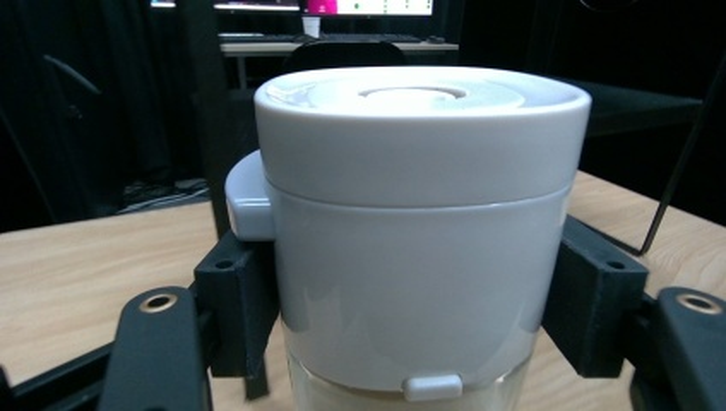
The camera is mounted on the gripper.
Is the spot at pixel (69, 315) in front of the spot at pixel (24, 117), as seen from the camera? Answer yes or no.
Answer: Yes
Depth comparison between the spot at pixel (38, 125) and the spot at pixel (665, 242): which is farther?
Answer: The spot at pixel (38, 125), it's more distant.
Estimate the camera's range to the spot at pixel (62, 307). A rough figure will do.
Answer: I'd estimate 325 mm.
From the camera, how far is the spot at pixel (115, 199)? A rough figure will do.
Answer: 1667 mm from the camera.
Estimate the camera's range to the spot at pixel (154, 372). A rough figure will do.
Answer: Approximately 51 mm.
